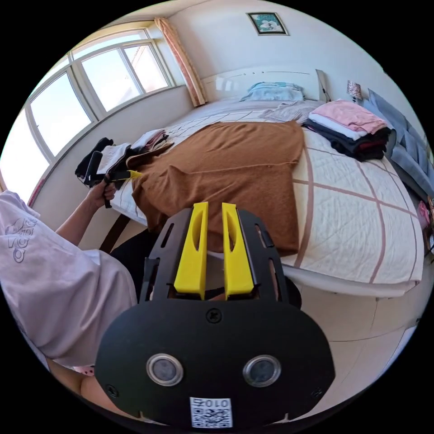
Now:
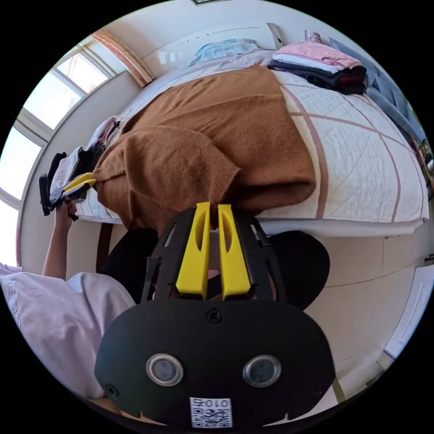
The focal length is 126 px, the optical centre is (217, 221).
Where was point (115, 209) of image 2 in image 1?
[144, 211]
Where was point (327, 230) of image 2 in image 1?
[305, 279]
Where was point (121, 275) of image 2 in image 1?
[128, 264]
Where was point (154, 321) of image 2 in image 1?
on the gripper
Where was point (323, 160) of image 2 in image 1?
[309, 224]
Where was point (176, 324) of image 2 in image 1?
on the gripper
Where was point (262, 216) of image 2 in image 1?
hidden
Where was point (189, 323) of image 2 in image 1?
on the gripper
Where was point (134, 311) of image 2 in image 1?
on the gripper
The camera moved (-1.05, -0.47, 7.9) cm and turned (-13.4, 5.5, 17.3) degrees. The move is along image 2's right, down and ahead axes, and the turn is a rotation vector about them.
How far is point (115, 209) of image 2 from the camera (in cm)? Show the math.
Same point in image 1: (144, 211)
Lens distortion: too large to triangulate
Depth by eye ≈ 29.4 cm
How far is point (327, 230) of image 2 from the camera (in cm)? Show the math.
Same point in image 1: (305, 279)
Lens distortion: too large to triangulate
Depth by eye ≈ 18.4 cm
